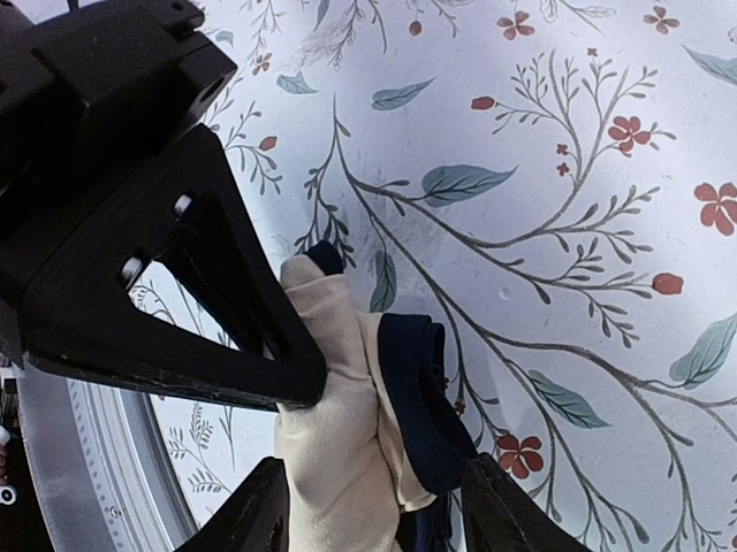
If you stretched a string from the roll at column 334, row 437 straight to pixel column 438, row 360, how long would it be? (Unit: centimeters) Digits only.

3.9

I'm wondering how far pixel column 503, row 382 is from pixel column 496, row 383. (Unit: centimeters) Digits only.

0.2

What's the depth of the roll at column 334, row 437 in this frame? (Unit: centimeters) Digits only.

10.4

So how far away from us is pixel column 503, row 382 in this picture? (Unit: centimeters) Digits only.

11.0

